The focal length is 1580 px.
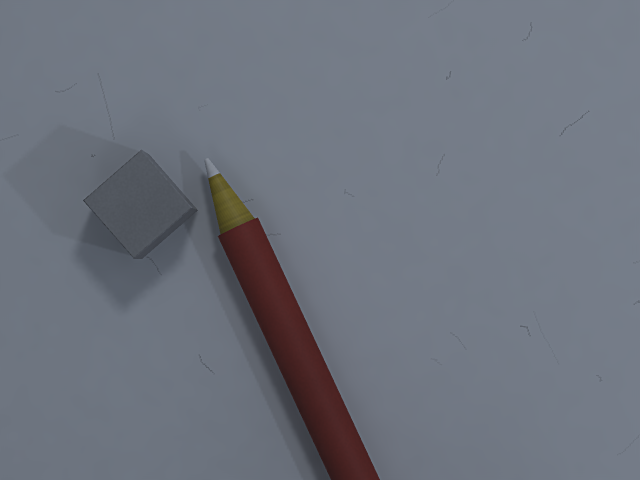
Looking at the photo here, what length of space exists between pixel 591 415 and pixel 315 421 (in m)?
0.09

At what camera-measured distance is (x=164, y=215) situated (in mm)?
475

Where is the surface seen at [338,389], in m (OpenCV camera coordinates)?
(0.006, 0.047, 0.497)

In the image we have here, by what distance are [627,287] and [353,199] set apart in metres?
0.09

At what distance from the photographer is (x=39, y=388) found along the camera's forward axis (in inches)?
19.58

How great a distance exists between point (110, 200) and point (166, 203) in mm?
17

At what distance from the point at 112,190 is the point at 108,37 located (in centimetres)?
5.5

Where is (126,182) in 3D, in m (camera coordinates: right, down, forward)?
(-0.058, -0.017, 0.475)

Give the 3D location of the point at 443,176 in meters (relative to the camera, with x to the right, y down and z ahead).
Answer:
(0.039, -0.020, 0.498)

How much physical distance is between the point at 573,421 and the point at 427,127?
0.10m

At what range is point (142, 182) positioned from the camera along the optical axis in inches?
18.69

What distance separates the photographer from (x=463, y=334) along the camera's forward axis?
1.633 feet

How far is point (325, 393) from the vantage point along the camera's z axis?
484mm

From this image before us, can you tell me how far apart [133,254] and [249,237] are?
0.04m

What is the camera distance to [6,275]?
49.8 centimetres

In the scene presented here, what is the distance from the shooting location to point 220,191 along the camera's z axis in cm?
48.8

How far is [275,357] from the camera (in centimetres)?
48.8

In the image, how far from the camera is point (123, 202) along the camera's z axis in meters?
0.47
